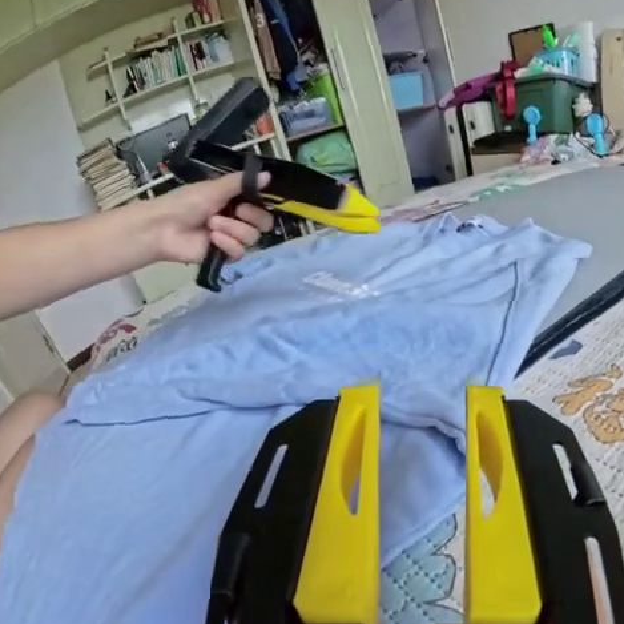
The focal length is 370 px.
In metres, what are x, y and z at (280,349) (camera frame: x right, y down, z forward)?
(-0.041, 0.046, 0.482)

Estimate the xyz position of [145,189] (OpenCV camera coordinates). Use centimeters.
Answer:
(-158.8, -117.2, 344.6)

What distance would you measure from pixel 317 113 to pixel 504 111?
1799 millimetres

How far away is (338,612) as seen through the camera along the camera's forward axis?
52 mm

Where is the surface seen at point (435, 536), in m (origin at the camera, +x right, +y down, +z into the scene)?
(0.080, 0.156, 0.219)

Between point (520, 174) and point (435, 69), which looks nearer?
point (520, 174)

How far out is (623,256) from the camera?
45.1cm

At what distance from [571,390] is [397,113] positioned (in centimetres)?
439.2

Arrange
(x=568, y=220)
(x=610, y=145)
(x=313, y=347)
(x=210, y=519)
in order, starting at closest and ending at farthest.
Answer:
(x=210, y=519) → (x=313, y=347) → (x=568, y=220) → (x=610, y=145)

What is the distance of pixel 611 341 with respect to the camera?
0.320 metres

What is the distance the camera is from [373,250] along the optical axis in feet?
2.876

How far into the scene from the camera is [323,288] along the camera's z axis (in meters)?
0.762

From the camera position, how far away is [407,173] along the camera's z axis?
3.925m

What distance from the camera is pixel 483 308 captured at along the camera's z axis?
1.290ft

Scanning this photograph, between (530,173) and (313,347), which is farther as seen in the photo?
(530,173)

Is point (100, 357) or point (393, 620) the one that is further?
point (100, 357)

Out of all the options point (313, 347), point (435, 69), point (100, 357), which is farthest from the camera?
point (435, 69)

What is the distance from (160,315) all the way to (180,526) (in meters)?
0.970

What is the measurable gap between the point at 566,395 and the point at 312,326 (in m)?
0.301

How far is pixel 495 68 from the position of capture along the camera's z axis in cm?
283.3

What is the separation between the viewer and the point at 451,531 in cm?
21.7

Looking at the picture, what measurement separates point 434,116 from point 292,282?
383.7 cm

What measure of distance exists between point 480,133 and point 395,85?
1.425 meters
